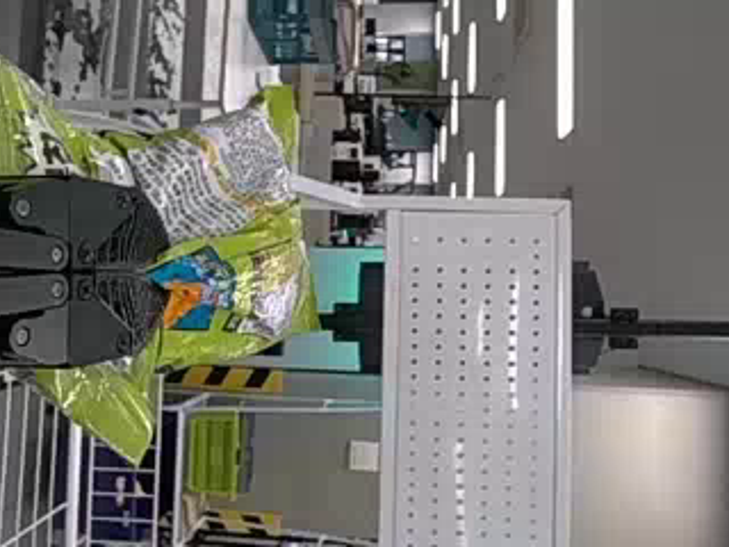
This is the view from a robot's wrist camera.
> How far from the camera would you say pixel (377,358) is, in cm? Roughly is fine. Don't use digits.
one hundred fifty-one centimetres
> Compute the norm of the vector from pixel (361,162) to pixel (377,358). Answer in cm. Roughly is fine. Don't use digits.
seven hundred eighty-five centimetres
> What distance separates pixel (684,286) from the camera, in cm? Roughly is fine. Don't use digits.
two hundred fifty centimetres
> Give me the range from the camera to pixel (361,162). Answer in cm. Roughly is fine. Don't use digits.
nine hundred two centimetres
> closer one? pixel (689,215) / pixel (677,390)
pixel (677,390)
